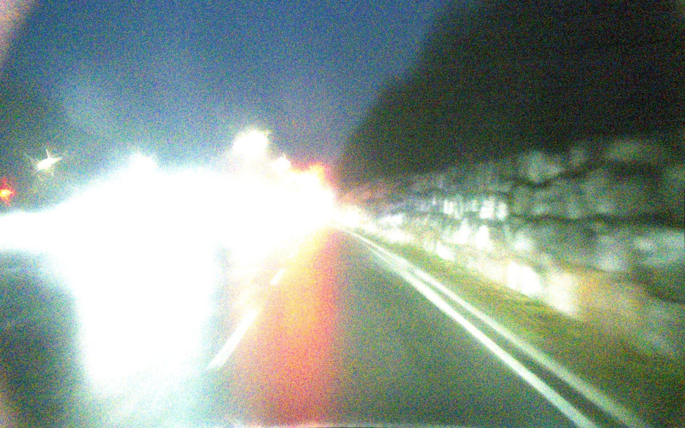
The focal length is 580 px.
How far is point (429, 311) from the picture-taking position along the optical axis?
8785 mm

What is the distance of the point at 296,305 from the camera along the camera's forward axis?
9030 mm

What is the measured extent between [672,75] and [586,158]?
6.46 metres

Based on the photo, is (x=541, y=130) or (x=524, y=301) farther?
(x=541, y=130)

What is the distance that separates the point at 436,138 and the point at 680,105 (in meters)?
18.4

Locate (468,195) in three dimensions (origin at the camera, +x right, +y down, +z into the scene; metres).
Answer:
(3.09, -0.36, 14.80)

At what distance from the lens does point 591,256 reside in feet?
24.2

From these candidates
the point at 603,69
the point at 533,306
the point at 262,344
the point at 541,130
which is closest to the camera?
the point at 262,344

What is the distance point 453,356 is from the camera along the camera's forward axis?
241 inches

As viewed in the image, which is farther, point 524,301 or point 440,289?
point 440,289

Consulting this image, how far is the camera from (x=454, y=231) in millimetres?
15406

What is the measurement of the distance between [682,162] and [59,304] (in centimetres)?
852

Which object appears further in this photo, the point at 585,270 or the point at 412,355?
the point at 585,270

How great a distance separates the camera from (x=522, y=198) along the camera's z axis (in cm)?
1030

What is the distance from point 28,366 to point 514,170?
8.58 m

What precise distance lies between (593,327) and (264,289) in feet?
19.8

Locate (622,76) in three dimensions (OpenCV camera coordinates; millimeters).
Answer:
(6879, -3199, 14425)

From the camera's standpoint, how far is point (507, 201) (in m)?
11.1

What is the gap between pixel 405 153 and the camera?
3951cm

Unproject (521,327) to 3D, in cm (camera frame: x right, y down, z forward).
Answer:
(211, 136, 701)

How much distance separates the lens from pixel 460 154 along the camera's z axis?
27711 mm

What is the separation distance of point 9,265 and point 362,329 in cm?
1141

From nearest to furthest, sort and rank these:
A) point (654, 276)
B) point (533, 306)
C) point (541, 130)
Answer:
1. point (654, 276)
2. point (533, 306)
3. point (541, 130)
